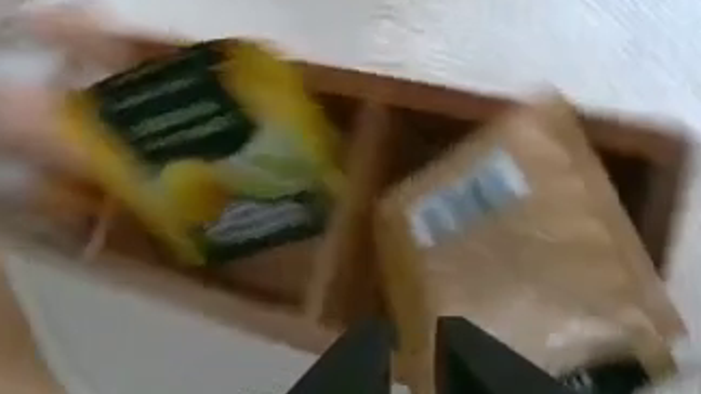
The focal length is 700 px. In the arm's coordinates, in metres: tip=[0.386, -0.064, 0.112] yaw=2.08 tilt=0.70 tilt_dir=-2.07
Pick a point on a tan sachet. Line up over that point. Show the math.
Tan sachet: pixel (526, 243)
Spot straight below the gripper: (545, 360)
Gap right in the image ≈ 0.008 m (measured in the arm's xy plane; from this camera angle, the point appears left of the landing spot)
Gap up in the image ≈ 0.024 m
Image right, in the arm's axes = (cos(yaw), sin(yaw)) = (cos(2.08), sin(2.08)) = (-0.487, 0.873)
Image up, in the arm's axes = (-sin(yaw), cos(yaw)) = (-0.873, -0.487)
Move = gap right × image right + gap up × image up = 0.008 × (-0.487, 0.873) + 0.024 × (-0.873, -0.487) = (-0.025, -0.005) m
Goal = tip + move = (0.386, -0.064) + (-0.025, -0.005) = (0.361, -0.069) m
Distance to move = √((-0.025)² + (-0.005)²) = 0.025 m
Lined up to begin with (within 0.02 m)? 0.025 ≥ 0.02, so no
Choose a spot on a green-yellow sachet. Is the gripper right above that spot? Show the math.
Green-yellow sachet: pixel (202, 146)
Spot straight below the gripper: (545, 360)
Gap right in the image ≈ -0.081 m
Gap up in the image ≈ 0.059 m
Image right, in the arm's axes = (cos(yaw), sin(yaw)) = (cos(2.08), sin(2.08)) = (-0.487, 0.873)
Image up, in the arm's axes = (-sin(yaw), cos(yaw)) = (-0.873, -0.487)
Move = gap right × image right + gap up × image up = -0.081 × (-0.487, 0.873) + 0.059 × (-0.873, -0.487) = (-0.012, -0.099) m
Goal = tip + move = (0.386, -0.064) + (-0.012, -0.099) = (0.374, -0.163) m
Distance to move = √((-0.012)² + (-0.099)²) = 0.100 m
Lined up (within 0.02 m)? 0.100 ≥ 0.02, so no
